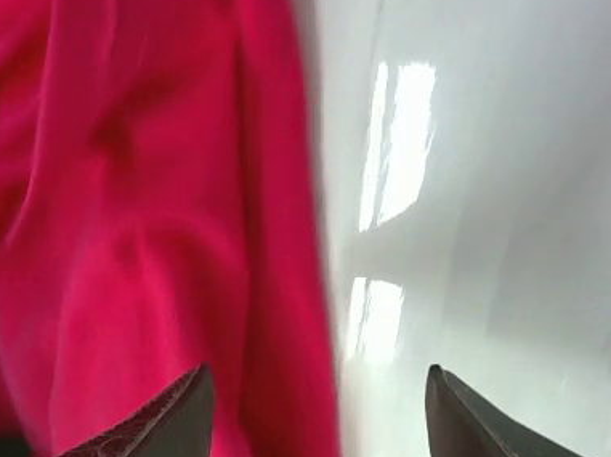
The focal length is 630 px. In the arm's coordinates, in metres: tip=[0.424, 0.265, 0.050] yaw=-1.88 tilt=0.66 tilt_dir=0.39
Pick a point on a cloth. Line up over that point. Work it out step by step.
Cloth: pixel (77, 177)
Spot straight below the gripper: (376, 327)
Error right in the picture ≈ -0.086 m
Error up in the picture ≈ 0.041 m
Picture right, in the arm's axes = (cos(yaw), sin(yaw)) = (cos(-1.88), sin(-1.88)) = (-0.304, -0.953)
Picture up, in the arm's axes = (-sin(yaw), cos(yaw)) = (0.953, -0.304)
Move = error right × picture right + error up × picture up = -0.086 × (-0.304, -0.953) + 0.041 × (0.953, -0.304) = (0.065, 0.069) m
Target = tip + move = (0.424, 0.265) + (0.065, 0.069) = (0.489, 0.334) m
Length of the move = √(0.065² + 0.069²) = 0.095 m
Lined up already (within 0.02 m)? 0.095 ≥ 0.02, so no
